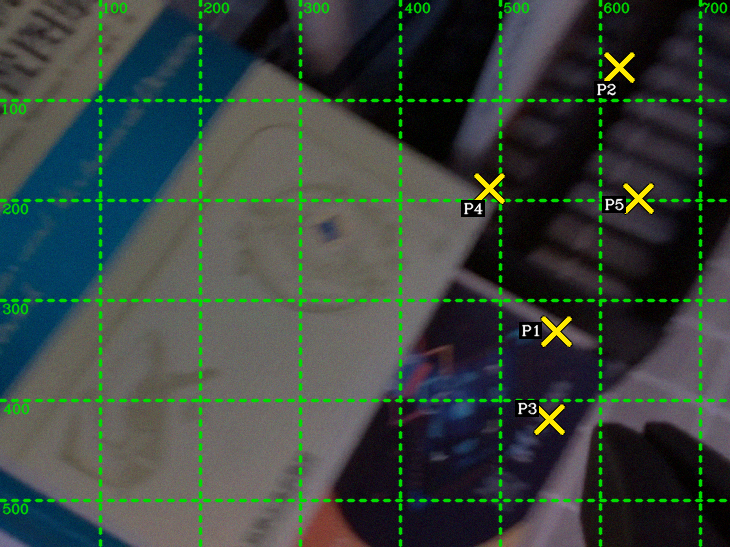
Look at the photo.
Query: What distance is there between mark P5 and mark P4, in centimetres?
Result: 8.7 centimetres
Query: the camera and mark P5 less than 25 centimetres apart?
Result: no
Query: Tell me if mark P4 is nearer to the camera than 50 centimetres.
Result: yes
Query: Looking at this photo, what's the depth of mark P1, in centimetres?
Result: 28.8 centimetres
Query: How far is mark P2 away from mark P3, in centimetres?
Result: 24.5 centimetres
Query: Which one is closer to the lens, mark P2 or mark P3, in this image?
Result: mark P3
